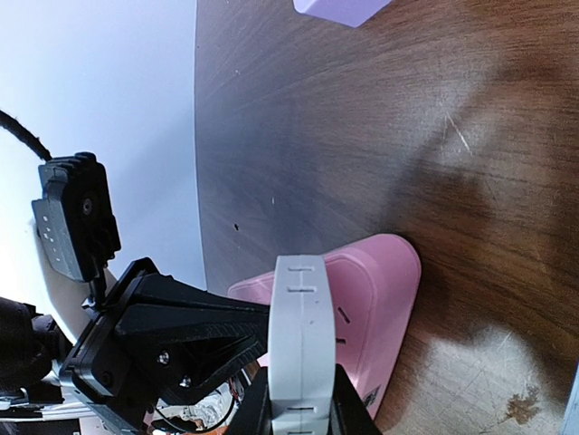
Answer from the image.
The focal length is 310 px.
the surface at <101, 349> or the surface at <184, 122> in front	The surface at <101, 349>
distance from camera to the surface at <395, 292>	10 centimetres
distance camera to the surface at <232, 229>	37 centimetres
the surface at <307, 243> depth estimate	20 centimetres
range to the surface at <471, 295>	10 centimetres
